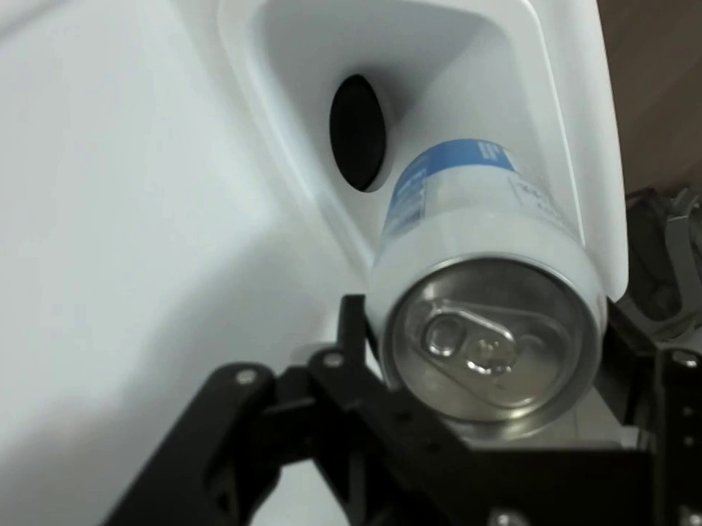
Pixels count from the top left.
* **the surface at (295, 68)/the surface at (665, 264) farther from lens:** The surface at (665, 264).
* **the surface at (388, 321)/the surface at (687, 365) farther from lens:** The surface at (388, 321).
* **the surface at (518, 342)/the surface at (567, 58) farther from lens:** The surface at (567, 58).
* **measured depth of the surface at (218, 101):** 0.232 m.
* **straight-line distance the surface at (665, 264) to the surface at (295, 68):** 1.823 m.
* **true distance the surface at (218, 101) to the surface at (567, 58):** 0.148 m.
